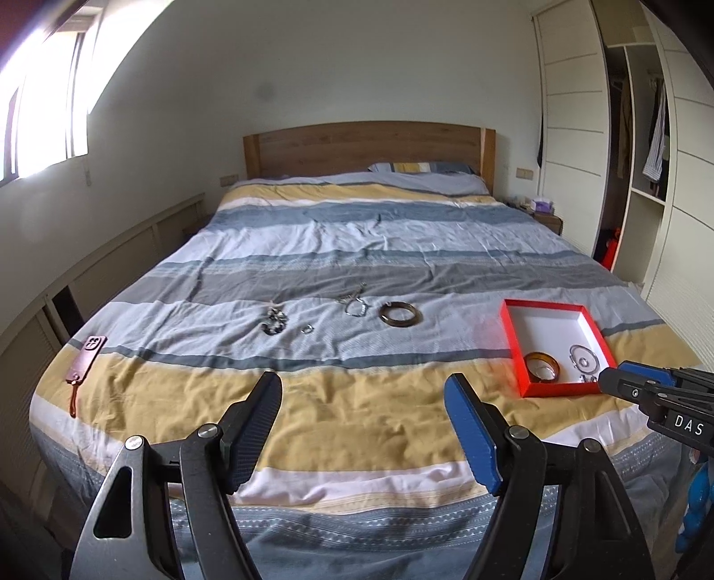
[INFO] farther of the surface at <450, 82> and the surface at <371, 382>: surface at <450, 82>
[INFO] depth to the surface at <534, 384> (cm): 32
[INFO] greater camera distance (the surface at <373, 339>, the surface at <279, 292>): surface at <279, 292>
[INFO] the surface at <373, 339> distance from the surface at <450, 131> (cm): 182
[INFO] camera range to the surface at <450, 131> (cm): 161
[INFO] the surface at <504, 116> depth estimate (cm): 153
